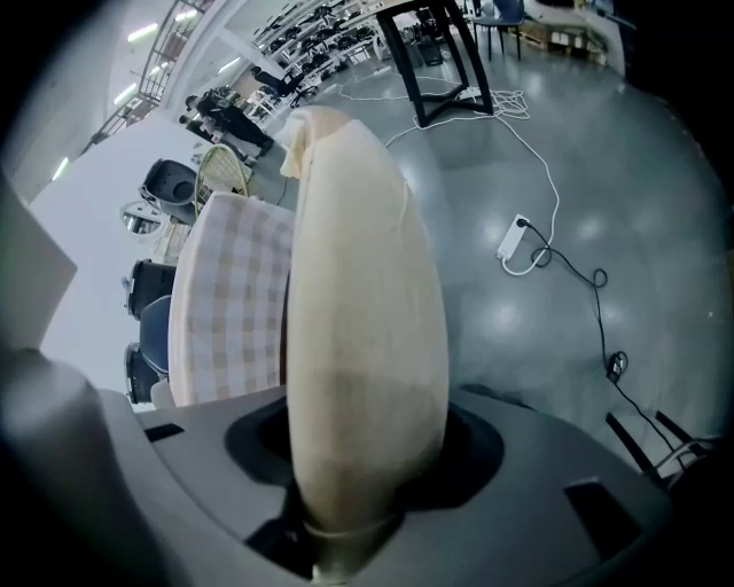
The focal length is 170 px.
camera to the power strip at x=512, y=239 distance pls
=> 50.4 centimeters, roughly.
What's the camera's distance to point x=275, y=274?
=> It's roughly 43.5 centimeters from the lens.
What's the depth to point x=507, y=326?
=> Approximately 49.5 centimeters.
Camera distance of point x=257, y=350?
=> Approximately 36.5 centimeters.
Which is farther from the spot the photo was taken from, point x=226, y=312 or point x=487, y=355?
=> I'd go with point x=487, y=355.
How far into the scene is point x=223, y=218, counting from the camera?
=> Depth: 30.8 centimeters.
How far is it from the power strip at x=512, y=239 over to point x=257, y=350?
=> ~87.8 centimeters
